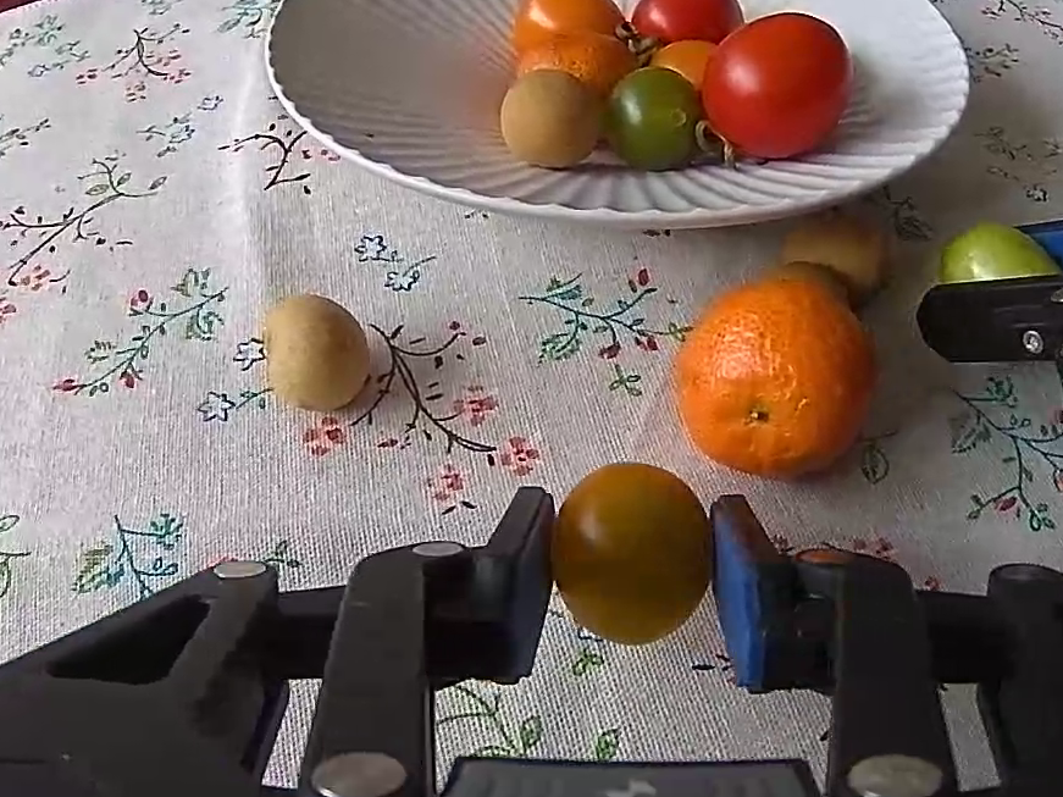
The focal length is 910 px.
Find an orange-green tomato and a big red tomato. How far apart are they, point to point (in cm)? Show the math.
Orange-green tomato: pixel (632, 533), depth ≈ 13.8 cm
Big red tomato: pixel (781, 76), depth ≈ 21.7 cm
Offset across the image ≈ 9.9 cm
Depth offset = 21.7 - 13.8 = 7.9 cm
Straight-line distance = sqrt(offset across the image^2 + depth offset^2) = sqrt(9.9^2 + 7.9^2) = 12.7 cm
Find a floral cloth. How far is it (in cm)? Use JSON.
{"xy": [1, 413], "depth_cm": 18.9}
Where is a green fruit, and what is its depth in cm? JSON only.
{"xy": [992, 253], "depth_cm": 19.7}
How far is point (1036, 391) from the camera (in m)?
0.217
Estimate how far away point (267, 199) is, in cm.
24.9
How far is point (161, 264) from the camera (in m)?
0.230
